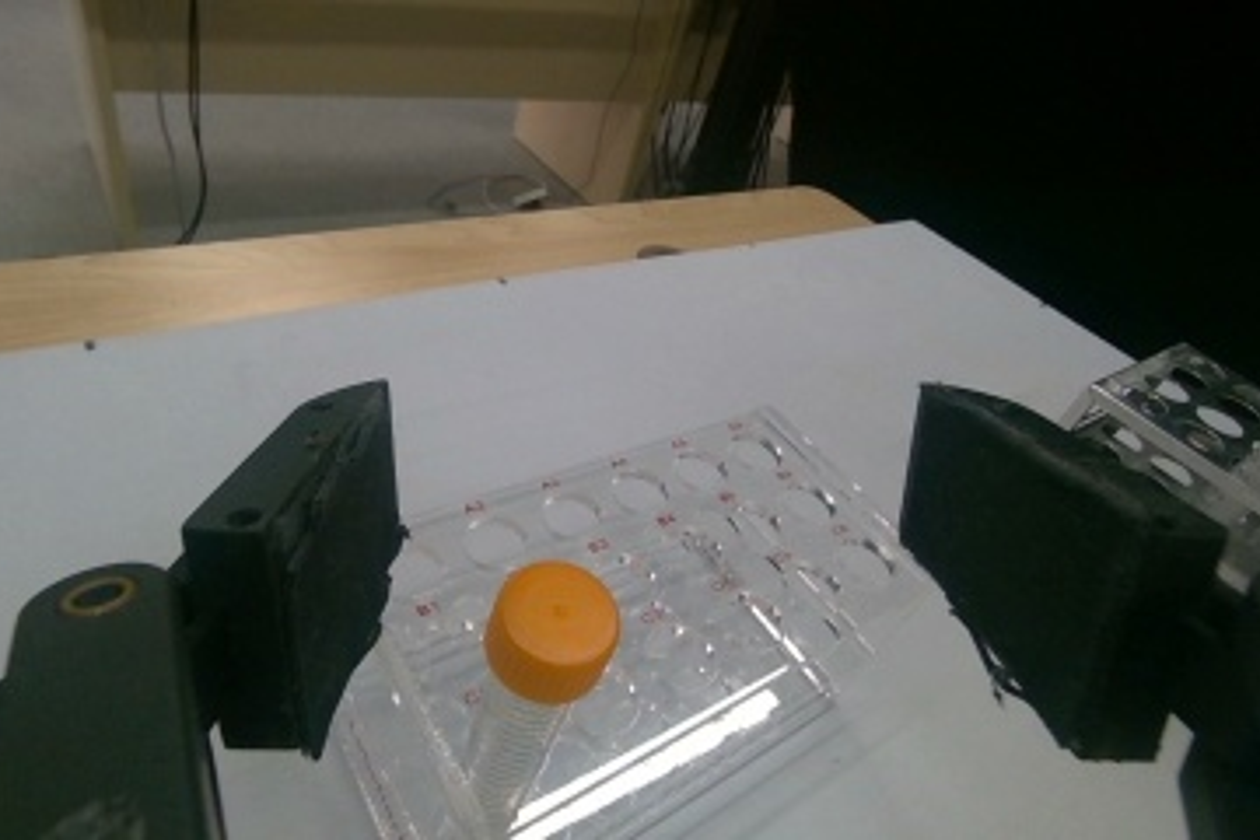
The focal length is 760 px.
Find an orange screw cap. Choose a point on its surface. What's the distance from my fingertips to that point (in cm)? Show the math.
Where the fingertips would meet: at (641, 433), depth ~ 11.2 cm
Orange screw cap: at (551, 635), depth ~ 11.8 cm
Forward = object depth - fingertip depth = 11.8 - 11.2 = 0.6 cm
Right of the fingertips ~ -1.3 cm
Down from the fingertips ~ 3.2 cm
Total distance = sqrt(forward**2 + right**2 + down**2) = sqrt(0.6**2 + (-1.3)**2 + 3.2**2) = 3.5 cm
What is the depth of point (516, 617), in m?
0.119
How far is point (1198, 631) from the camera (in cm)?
6.6
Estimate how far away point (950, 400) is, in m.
0.093
